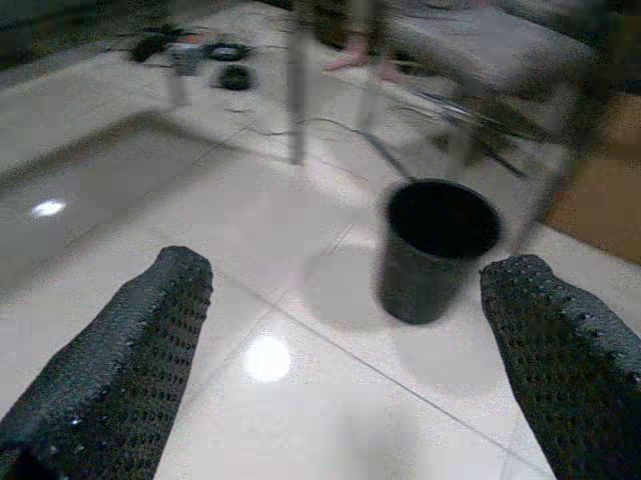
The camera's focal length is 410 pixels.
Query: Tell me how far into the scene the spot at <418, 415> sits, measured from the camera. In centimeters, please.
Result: It's 78.8cm away.
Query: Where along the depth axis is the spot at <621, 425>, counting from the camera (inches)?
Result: Maybe 2.4in.
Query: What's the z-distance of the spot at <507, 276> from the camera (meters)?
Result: It's about 0.092m away.
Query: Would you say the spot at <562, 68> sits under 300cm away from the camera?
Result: Yes.
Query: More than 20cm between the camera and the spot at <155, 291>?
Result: No.
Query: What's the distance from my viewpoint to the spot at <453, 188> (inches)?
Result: 34.0in or so.
